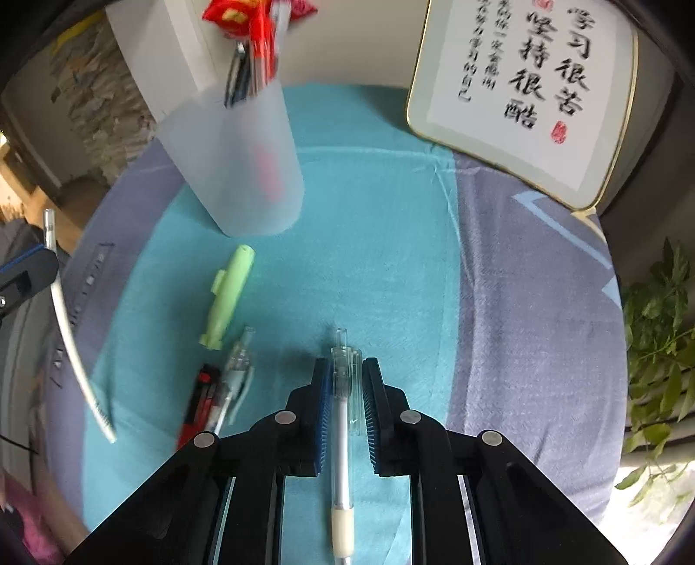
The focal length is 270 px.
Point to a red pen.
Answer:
[197,400]

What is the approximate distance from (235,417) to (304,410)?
0.068 m

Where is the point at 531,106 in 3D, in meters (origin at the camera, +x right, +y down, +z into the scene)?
(0.150, -0.154, 0.135)

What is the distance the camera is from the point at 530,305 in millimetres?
136

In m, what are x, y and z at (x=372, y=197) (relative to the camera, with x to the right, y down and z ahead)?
(0.019, -0.070, 0.180)

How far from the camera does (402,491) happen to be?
0.103 meters

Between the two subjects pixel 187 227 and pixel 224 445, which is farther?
pixel 187 227

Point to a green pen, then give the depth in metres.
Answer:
(226,299), 0.144 metres

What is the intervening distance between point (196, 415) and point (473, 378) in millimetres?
149

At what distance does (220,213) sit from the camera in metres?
0.154

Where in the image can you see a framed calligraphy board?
(521,87)

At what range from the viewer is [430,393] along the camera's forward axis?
12.3 centimetres

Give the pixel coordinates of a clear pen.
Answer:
(341, 417)

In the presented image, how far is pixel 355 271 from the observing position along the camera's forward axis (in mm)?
157

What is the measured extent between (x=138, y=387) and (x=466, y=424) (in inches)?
7.96

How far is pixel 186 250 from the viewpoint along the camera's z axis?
179 millimetres

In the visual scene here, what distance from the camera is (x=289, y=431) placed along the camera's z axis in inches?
2.82

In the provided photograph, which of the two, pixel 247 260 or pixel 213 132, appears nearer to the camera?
pixel 213 132

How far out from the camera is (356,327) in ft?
0.466

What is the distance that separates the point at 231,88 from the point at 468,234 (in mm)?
180

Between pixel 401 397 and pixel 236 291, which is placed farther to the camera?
pixel 236 291
